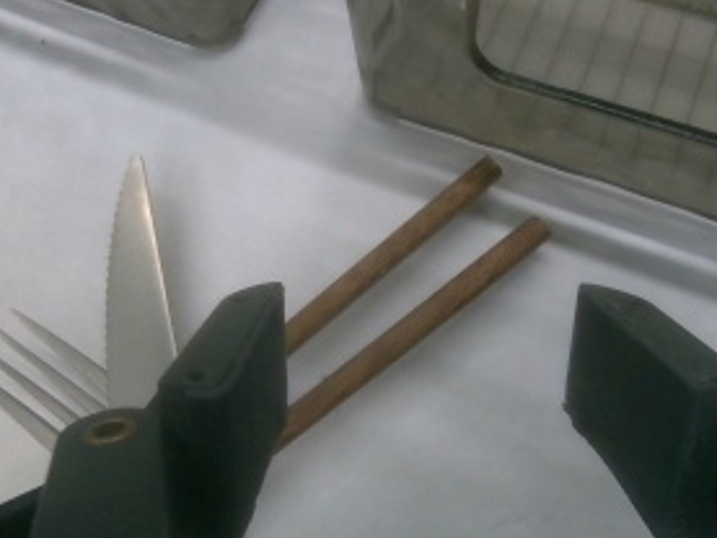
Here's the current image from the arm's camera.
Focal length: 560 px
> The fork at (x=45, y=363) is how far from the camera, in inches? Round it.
6
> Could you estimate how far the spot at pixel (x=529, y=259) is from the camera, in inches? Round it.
6
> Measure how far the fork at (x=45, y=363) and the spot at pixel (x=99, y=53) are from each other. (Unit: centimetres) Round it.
10
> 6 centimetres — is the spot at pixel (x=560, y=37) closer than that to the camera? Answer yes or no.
no
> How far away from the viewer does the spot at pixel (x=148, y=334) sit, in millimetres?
141
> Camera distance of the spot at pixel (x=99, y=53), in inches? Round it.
7
